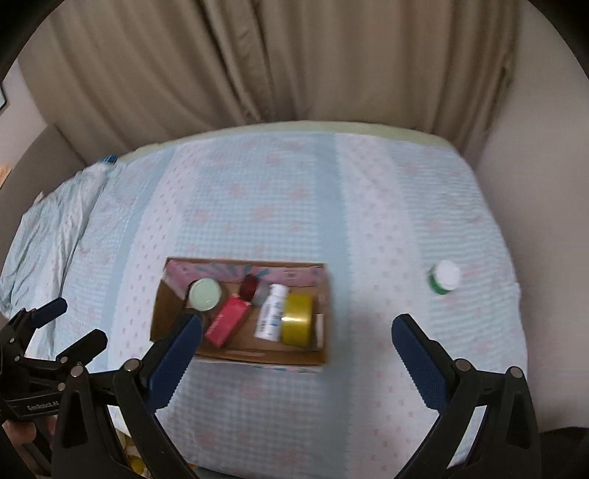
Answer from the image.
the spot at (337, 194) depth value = 53.4 centimeters.
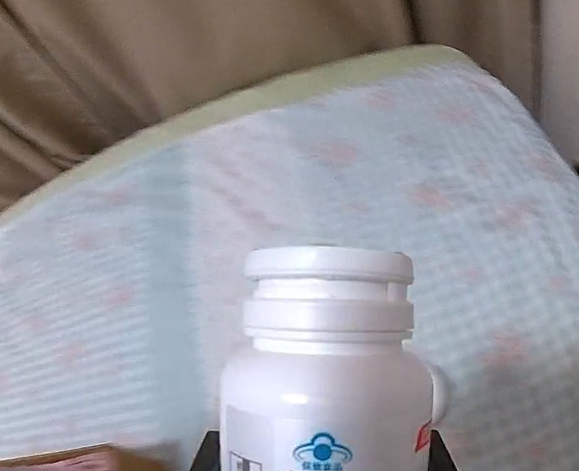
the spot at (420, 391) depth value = 8.2 centimeters.
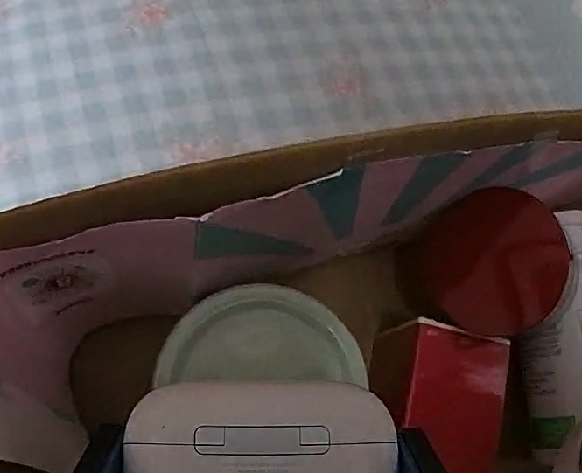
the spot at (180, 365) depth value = 14.5 centimeters.
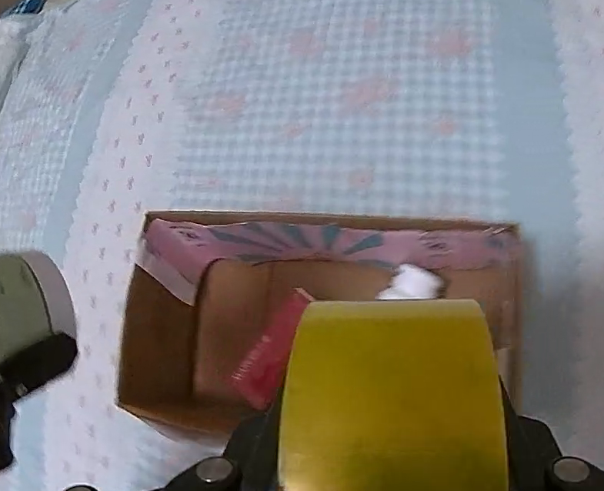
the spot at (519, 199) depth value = 36.8 centimeters.
